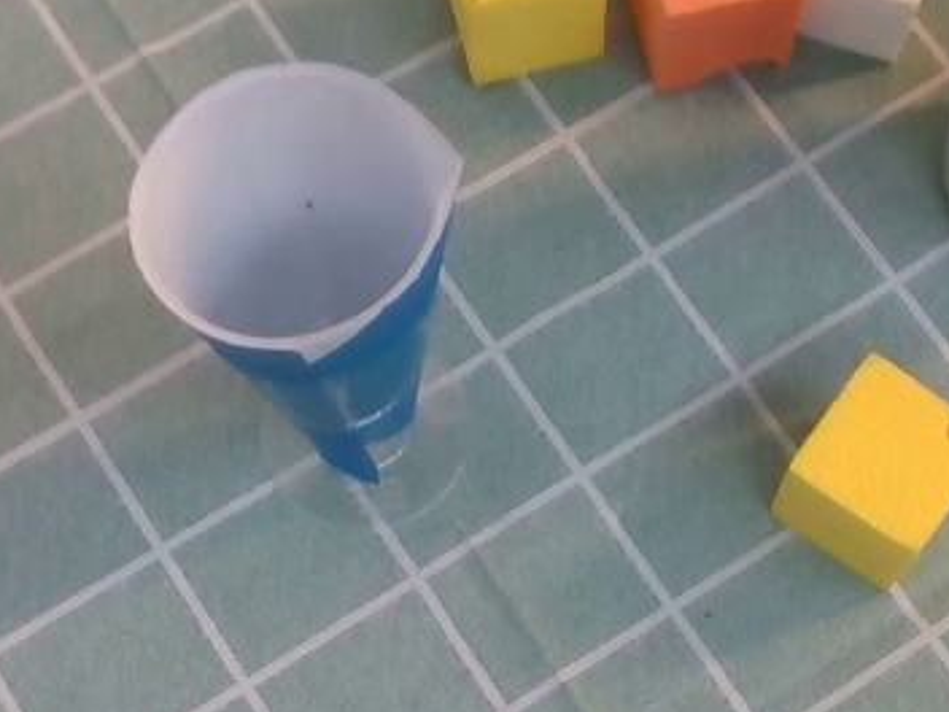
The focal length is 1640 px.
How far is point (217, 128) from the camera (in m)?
0.297
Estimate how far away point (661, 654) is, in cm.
39.2
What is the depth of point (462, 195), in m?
0.422
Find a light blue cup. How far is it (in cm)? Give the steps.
Location: (295, 192)
Edges: (188, 105), (425, 338)
Span in pixels = sqrt((425 - 188)^2 + (338 - 105)^2) = 332 px
True span: about 5.9 cm
Depth = focal length * true span / span in pixels = 1640 * 5.9 / 332 = 29.1 cm
